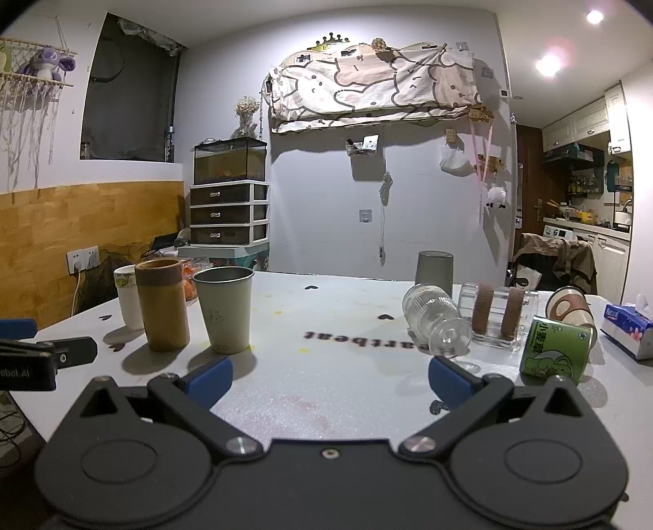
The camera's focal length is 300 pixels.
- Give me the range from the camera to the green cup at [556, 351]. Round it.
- 26cm
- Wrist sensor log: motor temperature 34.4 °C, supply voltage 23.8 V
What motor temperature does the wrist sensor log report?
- The motor temperature is 34.4 °C.
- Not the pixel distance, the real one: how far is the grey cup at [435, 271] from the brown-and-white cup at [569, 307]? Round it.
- 23cm
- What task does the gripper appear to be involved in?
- Picking up or arranging cups
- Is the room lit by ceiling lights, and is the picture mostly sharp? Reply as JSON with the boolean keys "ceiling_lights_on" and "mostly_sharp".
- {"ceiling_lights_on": true, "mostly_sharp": true}
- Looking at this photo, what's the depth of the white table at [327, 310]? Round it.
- 55cm
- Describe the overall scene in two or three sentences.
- A black gripper with blue pads faces a white table that holds assorted cups, some upright and some lying on their sides. Behind it is a pale wall with a patterned cloth hung on it and a drawer unit with a glass tank on top. A kitchen area is visible through an opening on the right.
